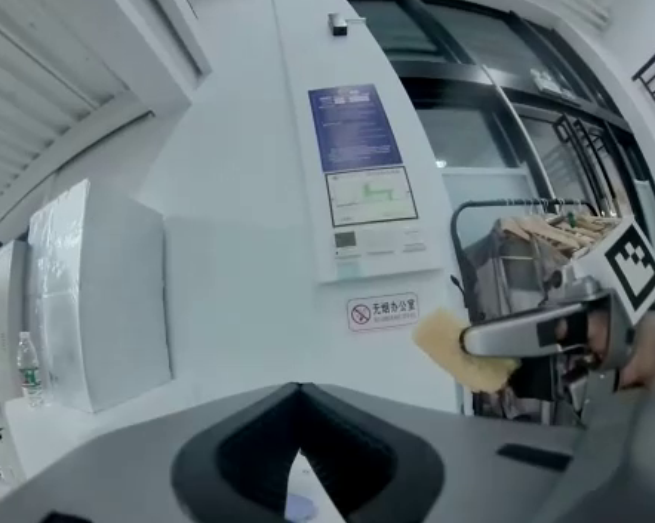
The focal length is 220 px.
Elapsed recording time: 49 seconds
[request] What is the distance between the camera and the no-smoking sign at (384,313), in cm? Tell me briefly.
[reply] Its depth is about 74.3 cm.
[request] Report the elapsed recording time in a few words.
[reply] 49 seconds
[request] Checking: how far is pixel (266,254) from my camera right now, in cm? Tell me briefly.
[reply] 77.0 cm or so.
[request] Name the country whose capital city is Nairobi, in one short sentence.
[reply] Nairobi is the capital of Kenya.
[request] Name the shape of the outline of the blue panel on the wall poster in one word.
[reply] Rectangular
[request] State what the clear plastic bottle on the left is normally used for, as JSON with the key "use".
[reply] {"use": "holding drinking water"}
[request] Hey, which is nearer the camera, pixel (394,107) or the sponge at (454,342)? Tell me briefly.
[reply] The sponge at (454,342).
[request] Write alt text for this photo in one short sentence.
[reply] A gripper's view of a white wall with a poster and a sign, beside a rack of hangers and a yellow sponge.
